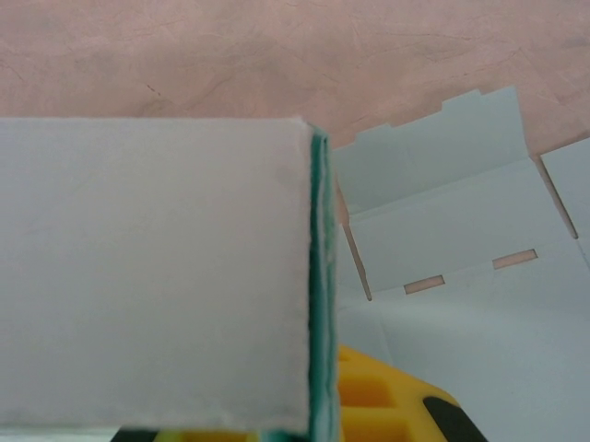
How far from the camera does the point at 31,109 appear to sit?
315mm

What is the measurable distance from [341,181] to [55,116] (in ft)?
0.846

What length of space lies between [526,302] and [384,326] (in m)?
0.068

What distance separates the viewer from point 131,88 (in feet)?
0.933

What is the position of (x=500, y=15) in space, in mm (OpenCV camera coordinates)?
(123, -122, 210)

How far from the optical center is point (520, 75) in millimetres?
199

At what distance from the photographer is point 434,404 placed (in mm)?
60

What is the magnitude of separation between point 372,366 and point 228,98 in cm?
22.4

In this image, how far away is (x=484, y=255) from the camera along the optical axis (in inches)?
7.19

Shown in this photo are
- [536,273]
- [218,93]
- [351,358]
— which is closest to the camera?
[351,358]

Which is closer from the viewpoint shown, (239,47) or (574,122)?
(574,122)

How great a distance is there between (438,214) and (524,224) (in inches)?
1.60

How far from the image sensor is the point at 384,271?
0.195 meters

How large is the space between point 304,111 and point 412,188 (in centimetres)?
8.5

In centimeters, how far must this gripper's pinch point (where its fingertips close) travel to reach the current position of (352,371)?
2.4

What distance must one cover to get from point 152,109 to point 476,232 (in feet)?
0.776

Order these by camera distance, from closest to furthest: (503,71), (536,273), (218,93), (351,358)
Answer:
(351,358) → (536,273) → (503,71) → (218,93)

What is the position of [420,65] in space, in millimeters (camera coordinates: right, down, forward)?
(79, -95, 218)

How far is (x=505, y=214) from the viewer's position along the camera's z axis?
18.4 centimetres

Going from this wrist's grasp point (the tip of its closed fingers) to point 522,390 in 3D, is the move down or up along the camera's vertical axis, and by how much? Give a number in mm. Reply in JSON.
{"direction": "down", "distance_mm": 43}

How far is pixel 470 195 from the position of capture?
191mm

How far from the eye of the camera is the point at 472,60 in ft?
0.685

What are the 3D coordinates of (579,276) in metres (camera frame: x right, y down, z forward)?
(0.136, 0.026, 0.169)

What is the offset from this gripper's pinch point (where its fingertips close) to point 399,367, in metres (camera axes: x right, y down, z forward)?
(0.054, 0.039, 0.090)

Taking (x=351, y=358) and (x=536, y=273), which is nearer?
(x=351, y=358)

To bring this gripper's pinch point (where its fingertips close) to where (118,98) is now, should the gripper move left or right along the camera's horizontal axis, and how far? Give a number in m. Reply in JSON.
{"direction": "left", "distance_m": 0.139}
